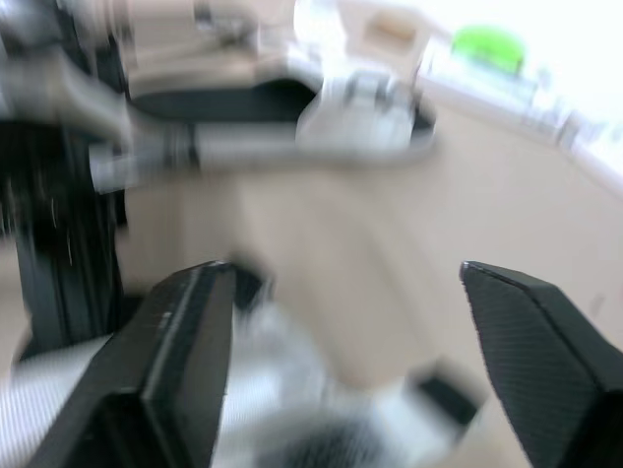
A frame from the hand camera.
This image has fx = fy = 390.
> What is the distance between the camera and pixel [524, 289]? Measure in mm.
approximately 76 mm
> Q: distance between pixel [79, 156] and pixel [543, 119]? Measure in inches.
approximately 22.5 in
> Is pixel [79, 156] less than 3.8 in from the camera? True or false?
false
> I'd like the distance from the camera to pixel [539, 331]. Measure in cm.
approximately 6.9 cm
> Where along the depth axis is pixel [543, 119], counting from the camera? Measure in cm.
approximately 52.2 cm
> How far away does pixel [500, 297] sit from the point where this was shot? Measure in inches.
approximately 3.3 in
